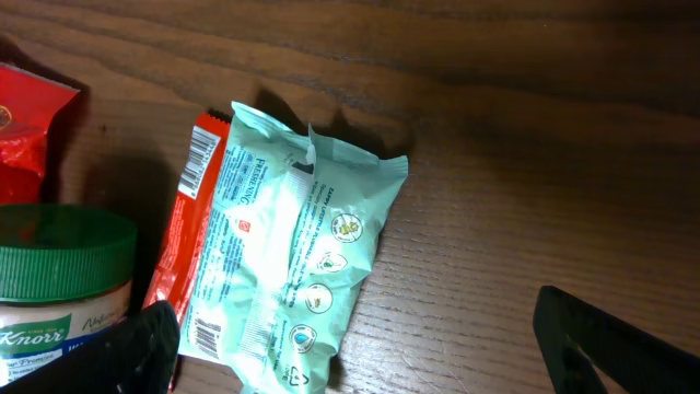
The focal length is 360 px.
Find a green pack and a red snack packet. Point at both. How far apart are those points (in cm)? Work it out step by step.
Green pack: pixel (307, 189), depth ≈ 14.1 cm
Red snack packet: pixel (35, 96), depth ≈ 18.7 cm
Gap across the image ≈ 15.9 cm
Depth gap = 18.7 - 14.1 = 4.6 cm
Distance = sqrt(gap across the image^2 + depth gap^2) = sqrt(15.9^2 + 4.6^2) = 16.6 cm
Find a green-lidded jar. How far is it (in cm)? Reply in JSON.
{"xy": [67, 242], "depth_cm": 15.3}
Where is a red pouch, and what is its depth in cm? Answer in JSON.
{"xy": [171, 288], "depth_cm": 17.9}
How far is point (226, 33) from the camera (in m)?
0.171
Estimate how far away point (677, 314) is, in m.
0.137
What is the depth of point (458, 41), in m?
0.146
